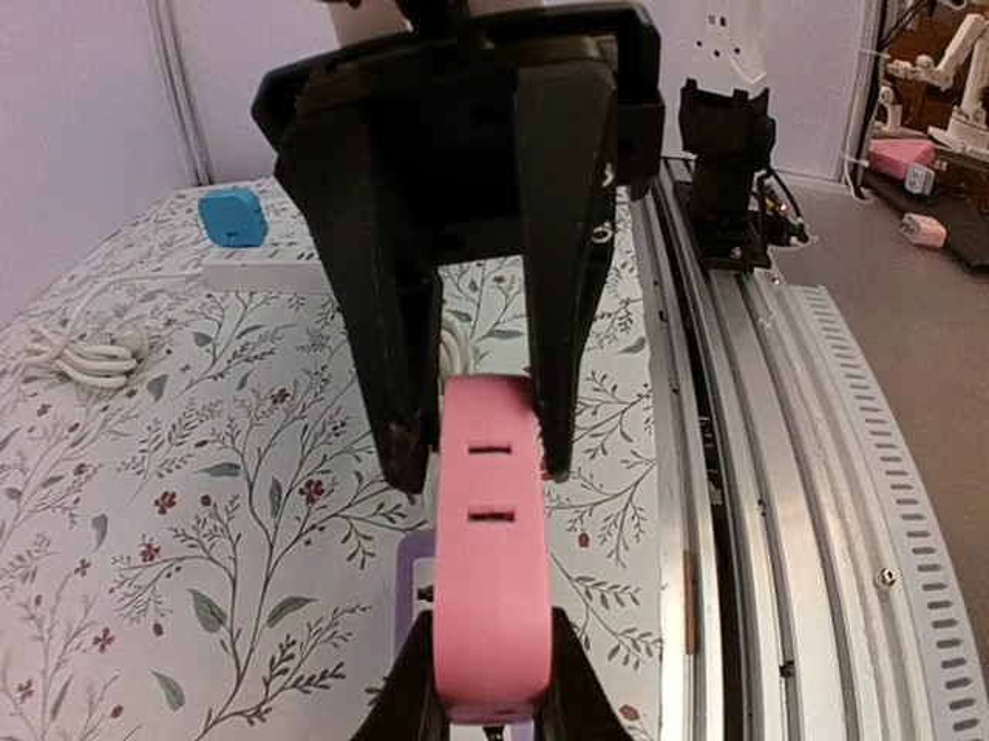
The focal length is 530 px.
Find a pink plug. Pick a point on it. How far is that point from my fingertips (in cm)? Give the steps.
Where the fingertips would meet: pixel (491, 635), depth ~ 9.3 cm
Pink plug: pixel (493, 587), depth ~ 6.9 cm
Forward = object depth - fingertip depth = 6.9 - 9.3 = -2.4 cm
Right of the fingertips ~ 0.0 cm
Down from the fingertips ~ -2.1 cm
Distance = sqrt(forward**2 + right**2 + down**2) = sqrt((-2.4)**2 + 0.0**2 + (-2.1)**2) = 3.2 cm
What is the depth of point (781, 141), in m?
0.61
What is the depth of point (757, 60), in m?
0.35
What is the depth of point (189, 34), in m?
0.64
